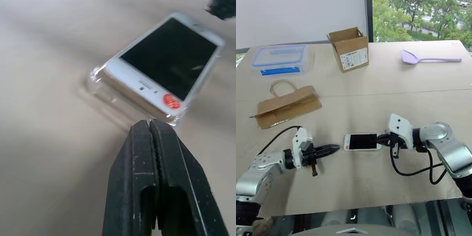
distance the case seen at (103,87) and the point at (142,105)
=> around 0.027m
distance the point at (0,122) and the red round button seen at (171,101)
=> around 0.092m
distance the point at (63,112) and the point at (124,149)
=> around 0.042m
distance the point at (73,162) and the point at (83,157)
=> around 0.005m
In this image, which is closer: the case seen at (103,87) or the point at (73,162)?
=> the point at (73,162)
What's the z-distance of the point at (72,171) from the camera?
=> around 0.083m
